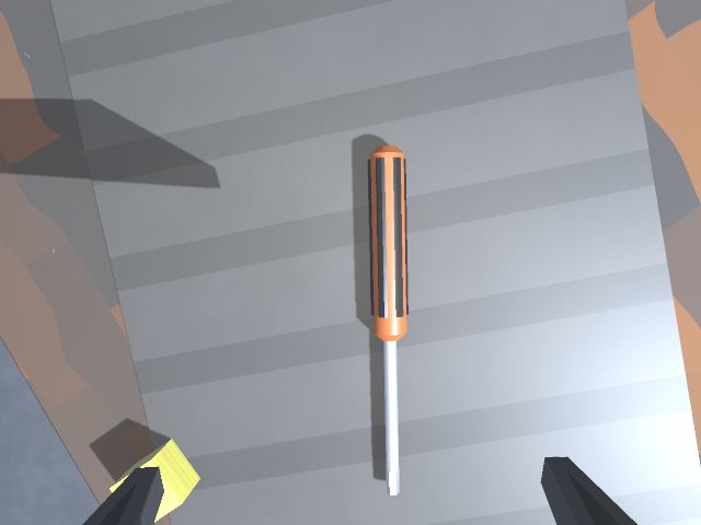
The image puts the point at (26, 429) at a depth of 102.4 cm.
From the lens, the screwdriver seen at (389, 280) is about 21.6 cm away.
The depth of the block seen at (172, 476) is 22.7 cm.
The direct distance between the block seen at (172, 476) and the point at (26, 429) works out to 97.7 cm.
